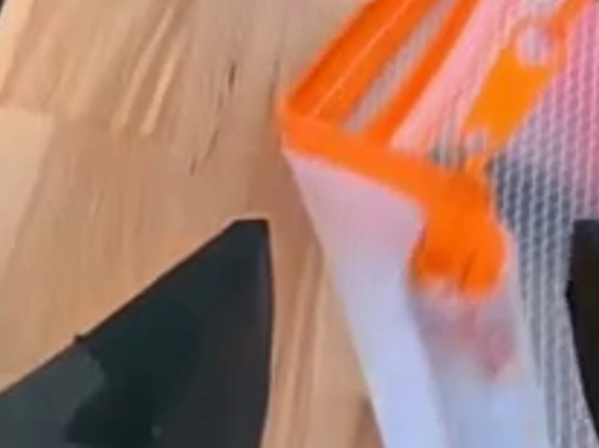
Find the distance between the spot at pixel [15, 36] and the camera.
roughly 256mm
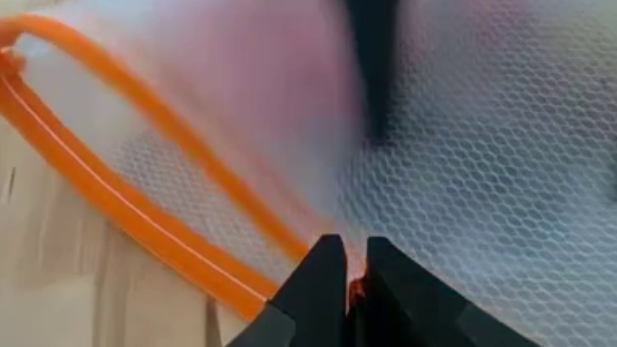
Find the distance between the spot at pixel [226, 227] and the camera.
roughly 195mm
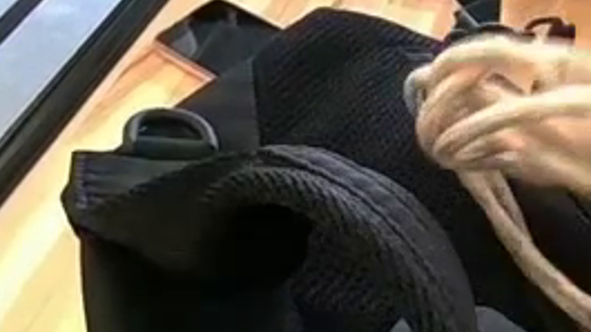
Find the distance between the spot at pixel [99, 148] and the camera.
roughly 553mm
